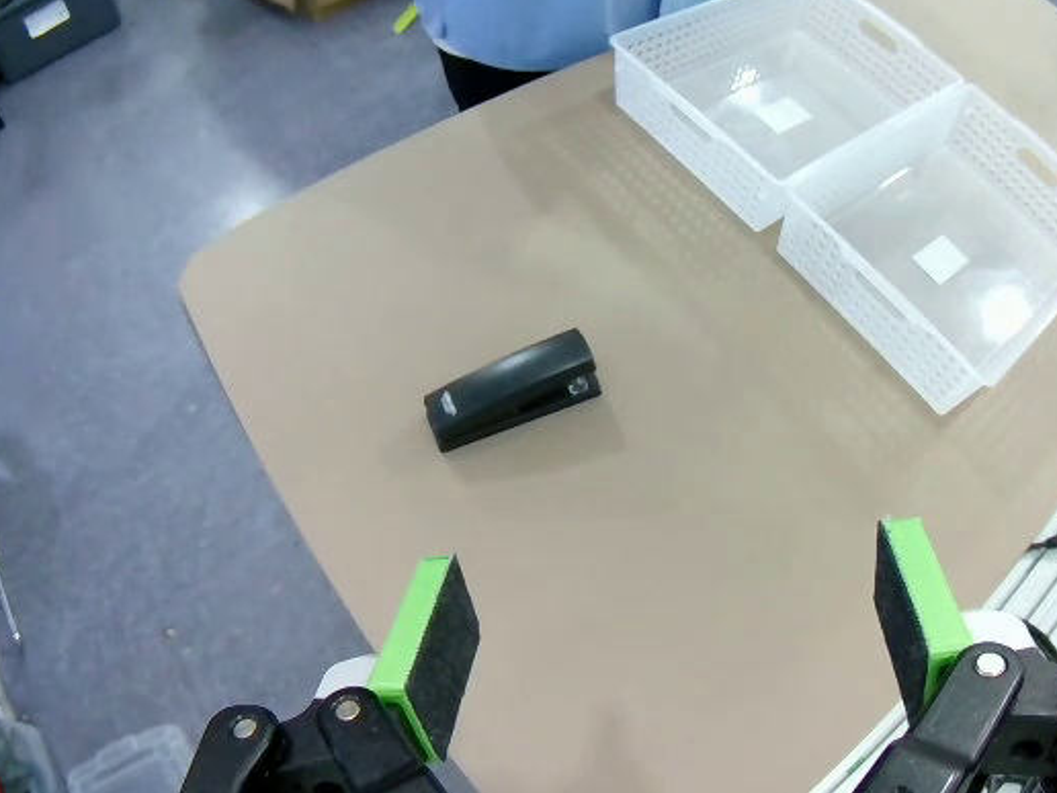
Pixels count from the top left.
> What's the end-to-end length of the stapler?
0.114 m
